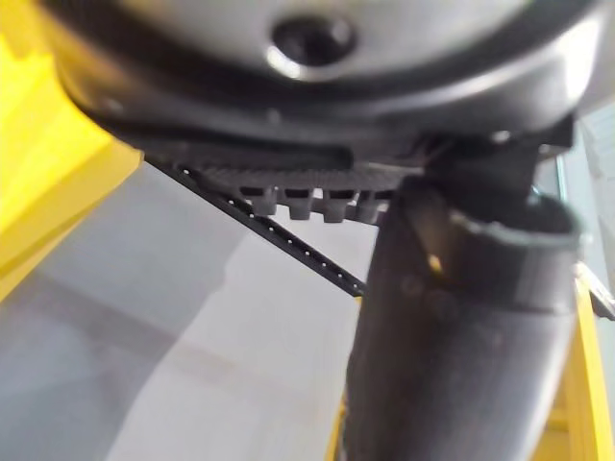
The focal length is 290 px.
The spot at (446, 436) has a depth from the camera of 4.7 centimeters.
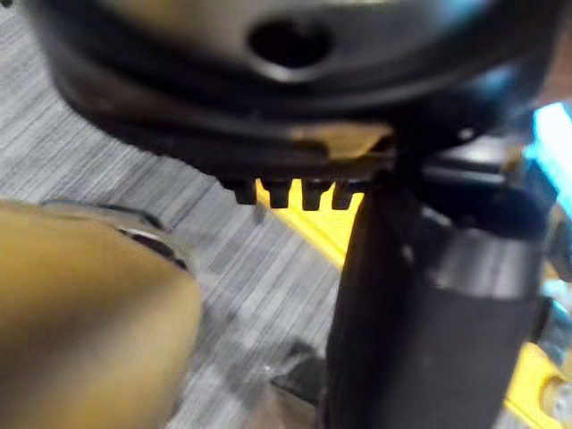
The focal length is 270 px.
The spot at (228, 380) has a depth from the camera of 60.1 centimeters.
